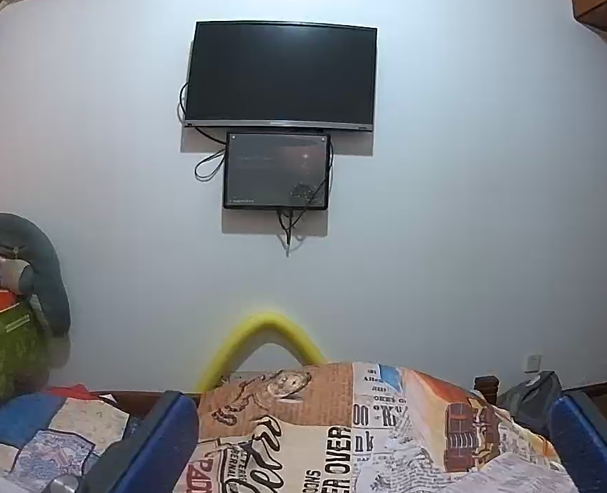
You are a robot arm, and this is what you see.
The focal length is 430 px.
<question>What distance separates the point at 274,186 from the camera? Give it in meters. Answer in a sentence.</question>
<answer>The point at 274,186 appears at a camera distance of 1.581 m.</answer>
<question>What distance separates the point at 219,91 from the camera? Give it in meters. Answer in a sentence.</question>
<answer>The point at 219,91 appears at a camera distance of 1.540 m.</answer>
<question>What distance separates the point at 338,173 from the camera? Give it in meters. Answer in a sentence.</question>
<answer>The point at 338,173 appears at a camera distance of 1.669 m.</answer>
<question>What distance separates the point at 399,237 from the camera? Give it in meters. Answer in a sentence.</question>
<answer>The point at 399,237 appears at a camera distance of 1.707 m.</answer>
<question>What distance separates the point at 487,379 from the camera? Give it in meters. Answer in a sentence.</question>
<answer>The point at 487,379 appears at a camera distance of 1.126 m.</answer>
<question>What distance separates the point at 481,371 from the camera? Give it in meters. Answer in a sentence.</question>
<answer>The point at 481,371 appears at a camera distance of 1.791 m.</answer>
